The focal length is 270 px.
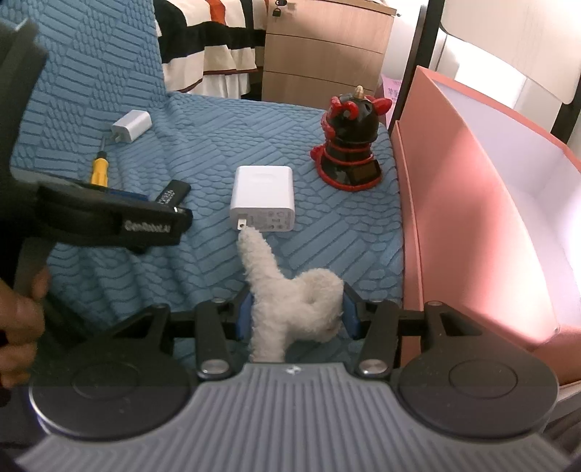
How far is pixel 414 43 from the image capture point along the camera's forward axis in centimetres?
28.4

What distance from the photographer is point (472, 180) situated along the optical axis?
0.426 ft

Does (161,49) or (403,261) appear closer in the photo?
(403,261)

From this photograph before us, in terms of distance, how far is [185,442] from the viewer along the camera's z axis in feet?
0.11

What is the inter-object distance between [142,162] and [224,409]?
303 mm

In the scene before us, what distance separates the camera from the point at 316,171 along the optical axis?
28.3 centimetres

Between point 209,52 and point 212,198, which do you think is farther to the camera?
point 209,52

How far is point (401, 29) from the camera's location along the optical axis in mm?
956

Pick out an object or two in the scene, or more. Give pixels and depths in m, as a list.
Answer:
- larger charger [263,203]: 0.206 m
- box wall [454,218]: 0.145 m
- black stick [172,192]: 0.234 m
- white fluffy toy [290,301]: 0.131 m

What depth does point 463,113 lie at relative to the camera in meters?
0.30

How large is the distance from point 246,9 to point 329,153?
0.78 meters

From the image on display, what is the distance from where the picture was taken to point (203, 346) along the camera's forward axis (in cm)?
6.4

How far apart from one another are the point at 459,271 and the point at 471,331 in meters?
0.07

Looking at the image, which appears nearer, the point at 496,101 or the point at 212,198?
the point at 212,198

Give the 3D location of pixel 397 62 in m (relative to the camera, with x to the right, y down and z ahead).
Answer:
(0.501, -0.802, 1.085)

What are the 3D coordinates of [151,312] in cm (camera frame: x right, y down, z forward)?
(-4.9, 3.0, 7.8)

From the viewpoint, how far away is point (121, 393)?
0.133 feet

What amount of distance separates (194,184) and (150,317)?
0.649ft
